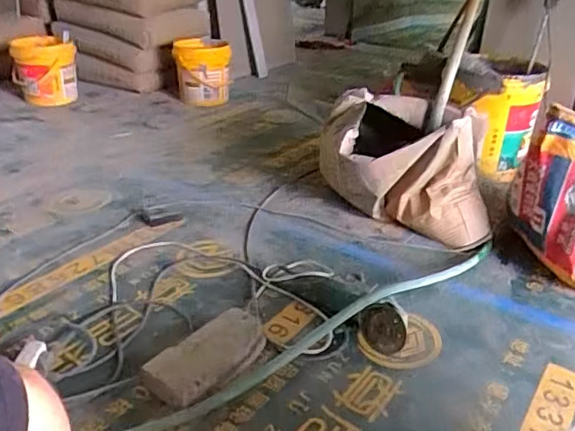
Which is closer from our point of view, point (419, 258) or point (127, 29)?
point (419, 258)

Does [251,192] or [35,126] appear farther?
[35,126]

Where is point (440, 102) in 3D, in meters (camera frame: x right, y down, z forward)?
(0.434, -0.321, 1.547)

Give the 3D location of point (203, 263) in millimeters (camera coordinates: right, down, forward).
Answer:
(-194, 110, 1291)

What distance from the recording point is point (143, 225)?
4.684 feet

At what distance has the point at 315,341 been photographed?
997 millimetres

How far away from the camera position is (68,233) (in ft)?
4.641

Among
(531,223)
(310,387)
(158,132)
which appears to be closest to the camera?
(310,387)

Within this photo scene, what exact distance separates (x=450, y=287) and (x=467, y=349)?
0.649ft

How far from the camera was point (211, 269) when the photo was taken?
49.92 inches

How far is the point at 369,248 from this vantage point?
138.1 centimetres

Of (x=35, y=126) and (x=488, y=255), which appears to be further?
(x=35, y=126)

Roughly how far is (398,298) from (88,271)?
0.675 m

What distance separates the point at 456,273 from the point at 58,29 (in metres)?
1.834

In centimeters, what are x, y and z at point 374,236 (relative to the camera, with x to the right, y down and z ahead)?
(22.3, 5.4, 140.7)

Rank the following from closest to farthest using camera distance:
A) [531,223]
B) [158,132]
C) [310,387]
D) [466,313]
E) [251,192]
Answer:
[310,387] → [466,313] → [531,223] → [251,192] → [158,132]

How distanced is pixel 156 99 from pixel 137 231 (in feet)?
3.773

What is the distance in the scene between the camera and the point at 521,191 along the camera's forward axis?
4.276 ft

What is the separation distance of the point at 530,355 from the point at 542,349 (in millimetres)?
34

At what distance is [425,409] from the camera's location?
2.934 ft

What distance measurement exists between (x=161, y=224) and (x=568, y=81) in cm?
137.3

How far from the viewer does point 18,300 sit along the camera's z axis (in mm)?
1161

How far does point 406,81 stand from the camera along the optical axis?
201.7 centimetres
